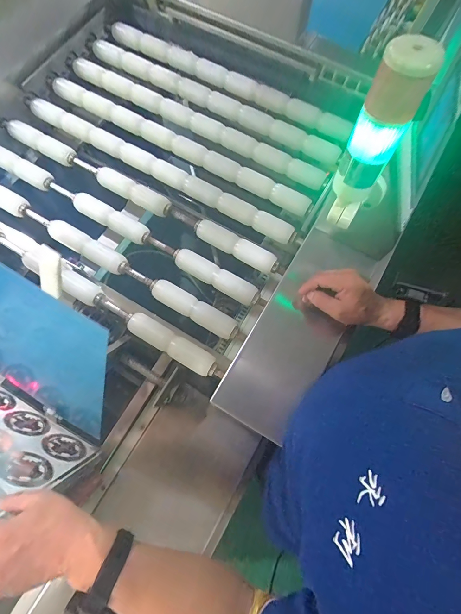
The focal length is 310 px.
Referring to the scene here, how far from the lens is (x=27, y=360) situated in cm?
70.2

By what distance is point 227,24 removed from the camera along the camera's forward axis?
0.696m

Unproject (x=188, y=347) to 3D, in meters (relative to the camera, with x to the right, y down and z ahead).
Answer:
(-0.078, 0.078, 0.577)

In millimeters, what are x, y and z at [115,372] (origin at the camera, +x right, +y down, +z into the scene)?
(-295, 167, 784)

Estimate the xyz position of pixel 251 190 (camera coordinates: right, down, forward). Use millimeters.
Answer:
(48, -267, 699)

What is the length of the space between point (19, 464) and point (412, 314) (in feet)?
2.327

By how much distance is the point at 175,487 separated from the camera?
2.264 ft

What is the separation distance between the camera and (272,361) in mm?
1041

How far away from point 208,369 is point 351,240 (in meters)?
0.351

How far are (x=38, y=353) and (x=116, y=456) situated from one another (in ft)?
0.979

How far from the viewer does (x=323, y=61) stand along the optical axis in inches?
25.36

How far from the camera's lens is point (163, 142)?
71.3cm

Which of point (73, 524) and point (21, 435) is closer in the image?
point (73, 524)

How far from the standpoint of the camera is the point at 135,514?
64.0 cm

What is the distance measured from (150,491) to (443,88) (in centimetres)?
84.8

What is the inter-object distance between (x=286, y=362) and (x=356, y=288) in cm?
61.5

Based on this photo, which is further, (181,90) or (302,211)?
(181,90)

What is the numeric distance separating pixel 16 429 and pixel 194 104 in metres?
0.853

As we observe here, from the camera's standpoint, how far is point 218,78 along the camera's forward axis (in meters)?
0.782

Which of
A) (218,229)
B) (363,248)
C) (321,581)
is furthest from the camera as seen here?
(218,229)

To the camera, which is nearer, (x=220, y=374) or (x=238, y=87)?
(x=220, y=374)

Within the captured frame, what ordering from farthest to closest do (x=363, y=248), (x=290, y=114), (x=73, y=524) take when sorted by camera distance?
(x=290, y=114)
(x=363, y=248)
(x=73, y=524)

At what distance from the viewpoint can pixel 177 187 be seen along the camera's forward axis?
0.695 metres
